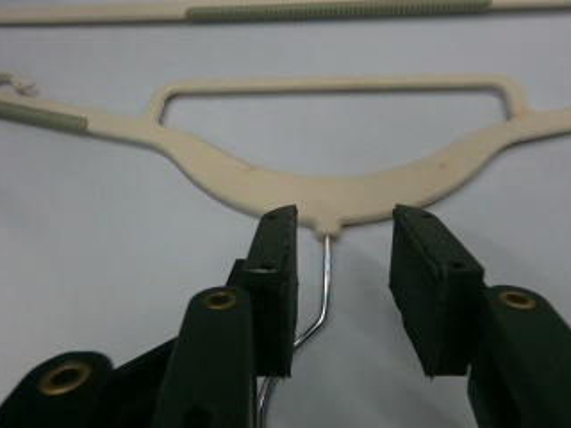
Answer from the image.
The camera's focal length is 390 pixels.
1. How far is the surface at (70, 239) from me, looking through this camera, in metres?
0.143 metres
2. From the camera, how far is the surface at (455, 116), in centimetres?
14.9 centimetres
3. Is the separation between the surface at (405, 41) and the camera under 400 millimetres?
yep
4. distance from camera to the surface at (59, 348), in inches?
4.8 inches
